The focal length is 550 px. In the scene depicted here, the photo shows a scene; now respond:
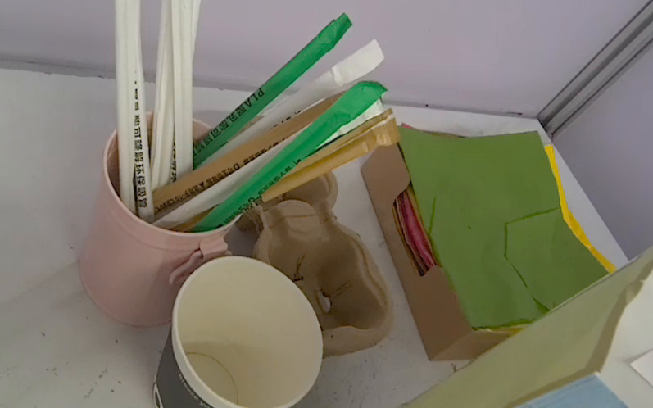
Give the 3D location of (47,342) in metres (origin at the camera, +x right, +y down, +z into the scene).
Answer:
(-0.190, 0.088, 0.345)

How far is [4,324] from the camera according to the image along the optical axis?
1.105 ft

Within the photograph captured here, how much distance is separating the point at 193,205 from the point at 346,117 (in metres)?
0.112

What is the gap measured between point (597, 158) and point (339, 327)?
597 mm

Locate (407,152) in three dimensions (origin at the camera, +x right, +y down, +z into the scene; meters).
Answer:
(0.071, -0.044, 0.553)

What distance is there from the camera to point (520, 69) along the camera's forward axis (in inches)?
31.54

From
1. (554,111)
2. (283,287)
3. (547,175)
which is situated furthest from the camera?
(554,111)

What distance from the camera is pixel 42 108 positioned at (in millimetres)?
451

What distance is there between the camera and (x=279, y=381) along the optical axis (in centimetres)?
32.6

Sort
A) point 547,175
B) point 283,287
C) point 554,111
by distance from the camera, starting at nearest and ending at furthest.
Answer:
point 283,287
point 547,175
point 554,111

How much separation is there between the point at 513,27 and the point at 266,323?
0.529m

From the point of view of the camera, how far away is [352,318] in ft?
1.469

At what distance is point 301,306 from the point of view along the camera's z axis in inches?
12.92

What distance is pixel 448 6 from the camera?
25.87 inches

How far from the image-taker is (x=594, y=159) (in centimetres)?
86.5

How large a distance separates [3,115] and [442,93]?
54.8cm

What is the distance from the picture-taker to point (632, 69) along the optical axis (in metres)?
0.824

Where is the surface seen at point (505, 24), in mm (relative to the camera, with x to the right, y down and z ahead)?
(202, -198, 716)

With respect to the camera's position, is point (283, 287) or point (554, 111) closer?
point (283, 287)

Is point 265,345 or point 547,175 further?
point 547,175

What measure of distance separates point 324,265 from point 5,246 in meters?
0.250

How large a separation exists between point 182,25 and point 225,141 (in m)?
0.071

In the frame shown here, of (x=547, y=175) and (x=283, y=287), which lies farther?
(x=547, y=175)
